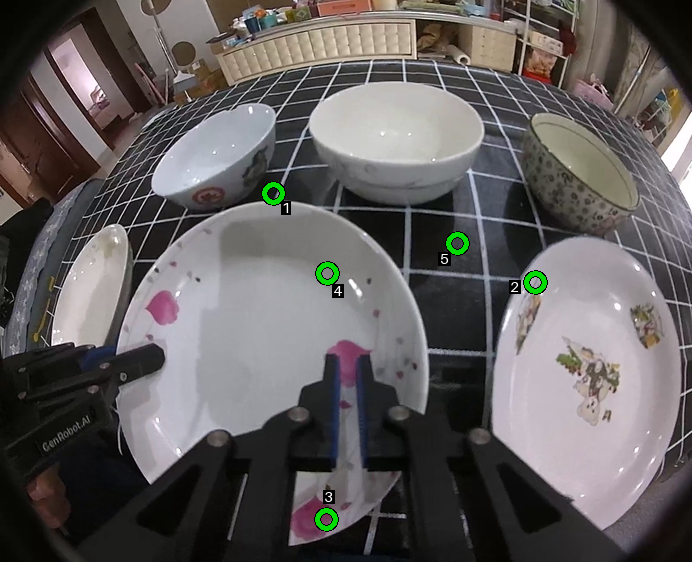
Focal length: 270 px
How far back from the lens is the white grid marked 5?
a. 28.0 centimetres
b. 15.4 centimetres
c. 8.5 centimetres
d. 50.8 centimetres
b.
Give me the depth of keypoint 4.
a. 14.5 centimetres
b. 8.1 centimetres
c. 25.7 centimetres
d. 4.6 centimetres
a.
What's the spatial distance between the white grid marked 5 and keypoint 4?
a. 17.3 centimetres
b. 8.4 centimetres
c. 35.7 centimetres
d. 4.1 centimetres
b.
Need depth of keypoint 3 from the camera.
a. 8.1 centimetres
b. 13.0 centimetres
a.
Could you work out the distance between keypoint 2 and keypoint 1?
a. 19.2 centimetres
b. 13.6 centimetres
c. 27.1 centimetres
a.
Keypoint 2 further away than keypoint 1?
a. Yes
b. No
b.
